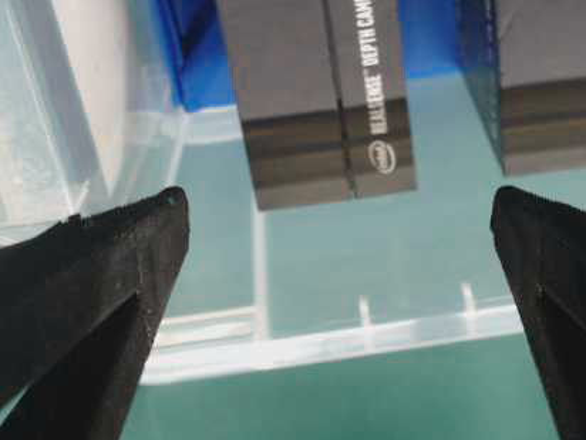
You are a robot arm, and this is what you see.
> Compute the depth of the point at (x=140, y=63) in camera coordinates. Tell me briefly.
Measured from the camera, the point at (x=140, y=63) is 30.7 centimetres away.
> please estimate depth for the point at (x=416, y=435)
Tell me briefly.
From where the picture was taken, the point at (x=416, y=435) is about 49.9 centimetres away.
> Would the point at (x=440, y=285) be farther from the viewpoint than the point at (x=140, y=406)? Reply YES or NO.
NO.
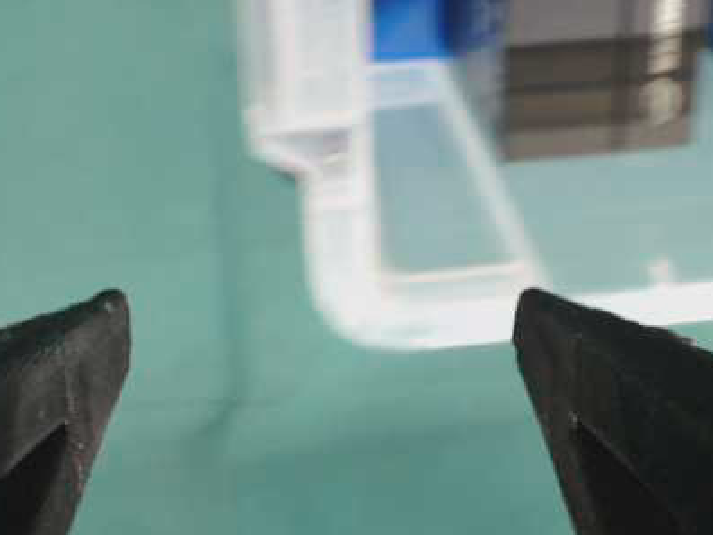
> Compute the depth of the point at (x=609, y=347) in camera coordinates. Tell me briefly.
Measured from the camera, the point at (x=609, y=347) is 13.3 centimetres away.
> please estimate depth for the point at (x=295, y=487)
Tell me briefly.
From where the picture was taken, the point at (x=295, y=487) is about 49.8 centimetres away.
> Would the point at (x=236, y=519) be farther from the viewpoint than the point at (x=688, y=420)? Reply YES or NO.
YES.
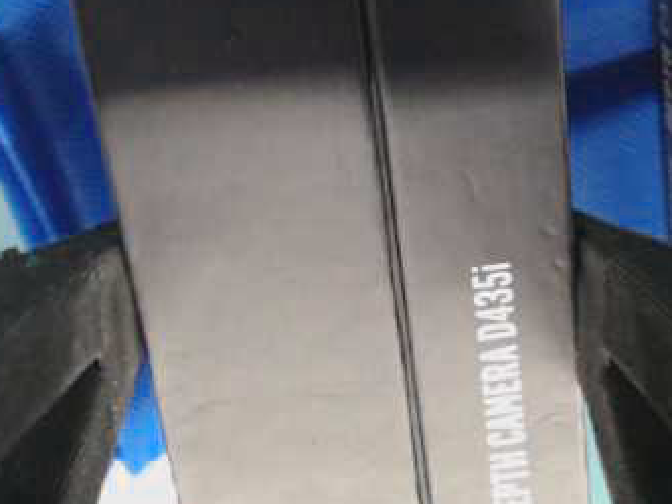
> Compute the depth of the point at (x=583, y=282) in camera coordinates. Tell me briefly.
Measured from the camera, the point at (x=583, y=282) is 15.0 centimetres away.
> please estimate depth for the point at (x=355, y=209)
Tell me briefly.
From where the picture was taken, the point at (x=355, y=209) is about 13.9 centimetres away.
